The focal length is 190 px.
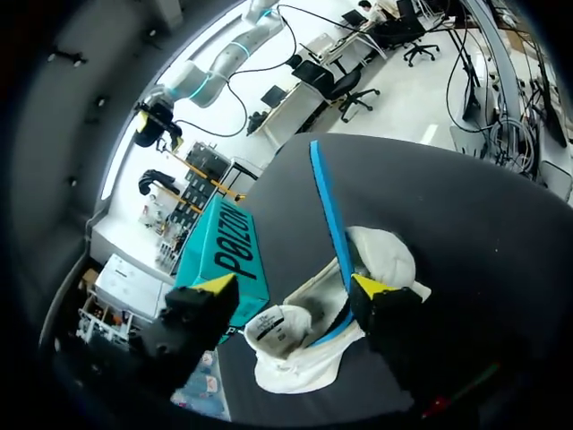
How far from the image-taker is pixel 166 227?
9.550ft

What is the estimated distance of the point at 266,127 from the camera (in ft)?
7.883

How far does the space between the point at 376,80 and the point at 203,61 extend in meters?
2.701

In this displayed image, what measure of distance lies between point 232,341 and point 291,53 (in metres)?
3.566

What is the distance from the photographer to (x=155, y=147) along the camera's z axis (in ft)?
7.705

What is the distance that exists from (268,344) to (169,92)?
1.951 feet

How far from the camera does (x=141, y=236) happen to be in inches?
111.18

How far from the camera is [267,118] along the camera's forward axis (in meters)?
2.340

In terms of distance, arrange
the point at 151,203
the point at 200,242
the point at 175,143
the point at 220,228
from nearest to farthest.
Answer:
1. the point at 175,143
2. the point at 220,228
3. the point at 200,242
4. the point at 151,203

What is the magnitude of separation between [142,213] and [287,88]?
11.029 ft

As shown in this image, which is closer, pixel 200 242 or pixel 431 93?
pixel 200 242

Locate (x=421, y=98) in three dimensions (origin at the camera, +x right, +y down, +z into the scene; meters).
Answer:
(1.275, -1.090, 1.262)

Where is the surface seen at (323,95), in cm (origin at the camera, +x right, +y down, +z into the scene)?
(40.9, -142.2, 198.9)

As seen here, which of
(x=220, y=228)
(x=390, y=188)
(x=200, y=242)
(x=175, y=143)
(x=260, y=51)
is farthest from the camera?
(x=260, y=51)

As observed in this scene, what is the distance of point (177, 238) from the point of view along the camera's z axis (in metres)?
2.844

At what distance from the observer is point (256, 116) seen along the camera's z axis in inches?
96.11

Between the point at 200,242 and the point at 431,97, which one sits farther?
the point at 431,97

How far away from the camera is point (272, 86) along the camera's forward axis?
252.4 cm

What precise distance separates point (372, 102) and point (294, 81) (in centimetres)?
139.6

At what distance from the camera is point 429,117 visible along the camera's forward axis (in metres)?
1.120

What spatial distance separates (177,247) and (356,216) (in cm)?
334.2

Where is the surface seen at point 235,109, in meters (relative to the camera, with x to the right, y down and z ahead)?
(-0.859, -1.568, 2.539)
